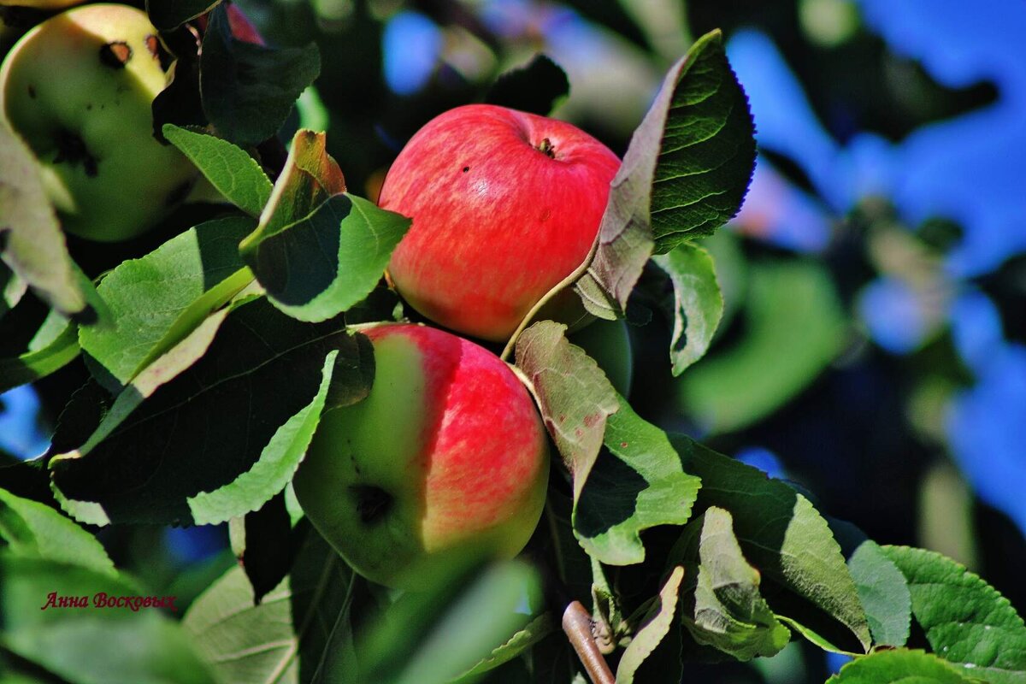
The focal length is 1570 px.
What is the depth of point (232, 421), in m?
0.423
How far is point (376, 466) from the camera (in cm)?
43.2
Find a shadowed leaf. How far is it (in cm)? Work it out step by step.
Position in the image: (568, 395)
Endpoints: (540, 321), (580, 495)
Span in pixels = √((580 − 540)² + (495 − 321)²) = 179 px
True span ≈ 5.0 cm
Distance from the camera = focal length × true span ÷ span in pixels = 1570 × 5.0 ÷ 179 = 43.9 cm
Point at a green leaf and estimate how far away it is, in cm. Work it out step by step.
Position in the image: (216, 426)
Endpoints: (75, 515), (361, 337)
Span in pixels = √((361 − 75)² + (515 − 337)²) = 337 px
True span ≈ 9.1 cm
Distance from the camera = focal length × true span ÷ span in pixels = 1570 × 9.1 ÷ 337 = 42.4 cm
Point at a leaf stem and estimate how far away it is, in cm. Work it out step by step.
Position in the image: (550, 296)
Endpoints: (498, 356), (601, 234)
Span in pixels = √((601 − 498)² + (356 − 234)²) = 160 px
True span ≈ 4.6 cm
Distance from the camera = focal length × true span ÷ span in pixels = 1570 × 4.6 ÷ 160 = 45.1 cm
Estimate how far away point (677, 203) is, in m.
0.437
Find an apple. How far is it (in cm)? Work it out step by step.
Position in the image: (427, 459)
Endpoints: (347, 560), (503, 363)
Span in pixels = √((503 − 347)² + (560 − 363)²) = 251 px
True span ≈ 7.0 cm
Distance from the camera = focal length × true span ÷ span in pixels = 1570 × 7.0 ÷ 251 = 43.8 cm
